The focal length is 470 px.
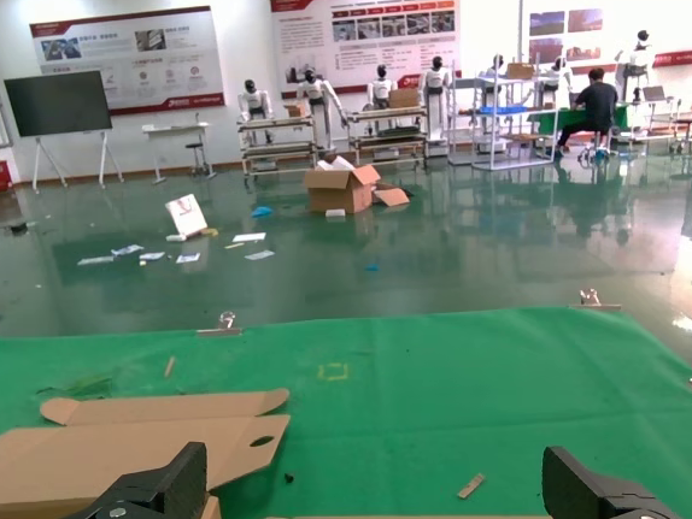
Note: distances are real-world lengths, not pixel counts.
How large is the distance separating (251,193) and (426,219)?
7.743 feet

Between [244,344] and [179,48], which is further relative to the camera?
[179,48]

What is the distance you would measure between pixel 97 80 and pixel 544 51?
5.959m

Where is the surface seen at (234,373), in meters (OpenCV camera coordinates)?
(-0.151, 0.155, 0.642)

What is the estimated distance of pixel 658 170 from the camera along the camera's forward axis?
5.384 metres

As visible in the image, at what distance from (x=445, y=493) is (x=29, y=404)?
21.16 inches

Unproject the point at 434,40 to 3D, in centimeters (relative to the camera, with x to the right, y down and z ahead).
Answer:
(118.3, -293.3, 625.1)

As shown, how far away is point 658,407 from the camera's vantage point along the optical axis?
1.651 feet

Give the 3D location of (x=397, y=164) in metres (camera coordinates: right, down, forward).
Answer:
(0.738, -1.374, 6.810)

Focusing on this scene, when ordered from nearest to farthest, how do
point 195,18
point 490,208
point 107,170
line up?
point 490,208 → point 195,18 → point 107,170

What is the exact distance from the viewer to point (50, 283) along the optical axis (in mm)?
3288

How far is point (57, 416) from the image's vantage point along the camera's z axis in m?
0.569

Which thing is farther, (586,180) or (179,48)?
(179,48)

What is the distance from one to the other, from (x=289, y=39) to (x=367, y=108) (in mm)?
1360

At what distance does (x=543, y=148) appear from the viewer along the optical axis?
6.259 meters

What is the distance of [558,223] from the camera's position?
3.898m

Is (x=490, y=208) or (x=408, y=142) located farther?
(x=408, y=142)

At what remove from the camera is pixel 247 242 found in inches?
152.20

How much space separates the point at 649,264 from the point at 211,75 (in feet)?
18.145

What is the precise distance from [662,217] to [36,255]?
521.9cm

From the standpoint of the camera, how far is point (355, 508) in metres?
0.417

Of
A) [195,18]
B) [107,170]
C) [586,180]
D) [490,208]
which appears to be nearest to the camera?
[490,208]

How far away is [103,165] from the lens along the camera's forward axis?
6485 millimetres
